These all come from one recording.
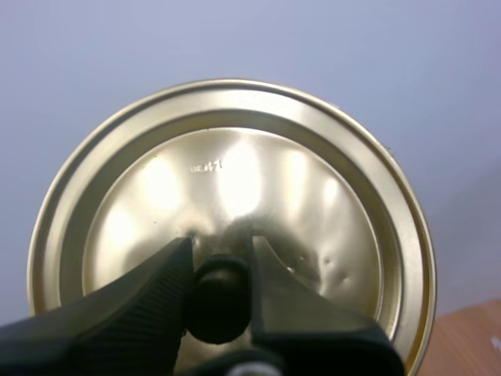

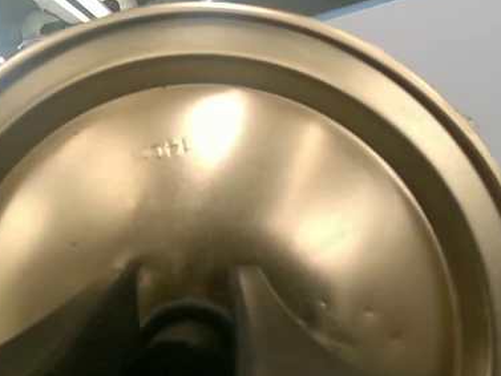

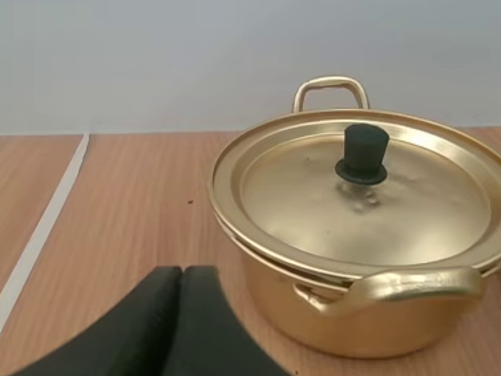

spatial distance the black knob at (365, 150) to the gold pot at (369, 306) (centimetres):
9.3
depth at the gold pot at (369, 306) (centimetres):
20.8
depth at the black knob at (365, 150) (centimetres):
27.2
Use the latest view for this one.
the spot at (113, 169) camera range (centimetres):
44.5
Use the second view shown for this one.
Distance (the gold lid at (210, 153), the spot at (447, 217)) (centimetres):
6.7
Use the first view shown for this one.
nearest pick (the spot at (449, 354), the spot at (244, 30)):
spot at (244, 30)
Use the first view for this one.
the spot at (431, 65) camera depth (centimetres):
27.8
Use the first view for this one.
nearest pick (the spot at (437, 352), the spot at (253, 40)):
spot at (253, 40)
